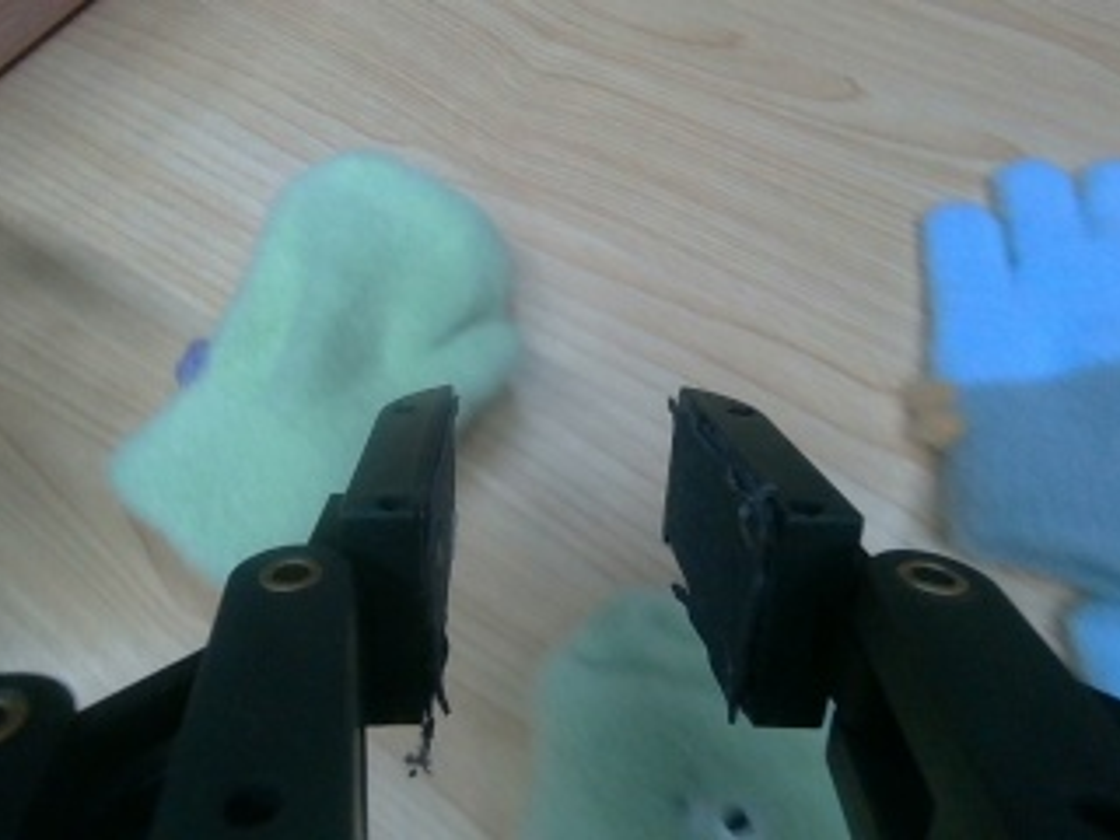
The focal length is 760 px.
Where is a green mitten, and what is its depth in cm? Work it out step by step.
Pixel: (362, 323)
Opposite edges: (210, 576), (451, 195)
Span in pixels = √((451 − 210)² + (576 − 195)²) = 451 px
Physical span ≈ 10.6 cm
Depth = focal length × physical span ÷ span in pixels = 760 × 10.6 ÷ 451 = 17.9 cm
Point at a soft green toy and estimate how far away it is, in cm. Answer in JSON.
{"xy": [652, 775], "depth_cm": 13.8}
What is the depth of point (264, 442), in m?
0.172
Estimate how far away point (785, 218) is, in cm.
21.7
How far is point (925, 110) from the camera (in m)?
0.232
